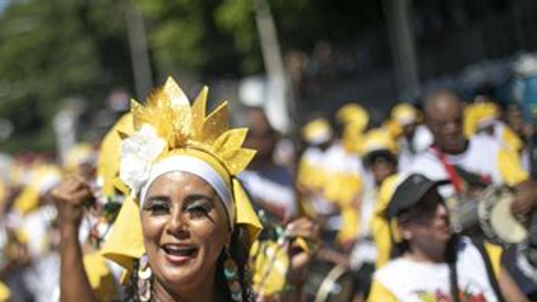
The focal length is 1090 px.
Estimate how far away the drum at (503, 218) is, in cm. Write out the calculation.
Edges: (504, 185), (504, 243)
Physical size ≈ 29.8 cm
Apparent size = 243 − 185 = 58 px
Distance = focal length × physical size / apparent size = 1090 × 29.8 / 58 = 560.0 cm
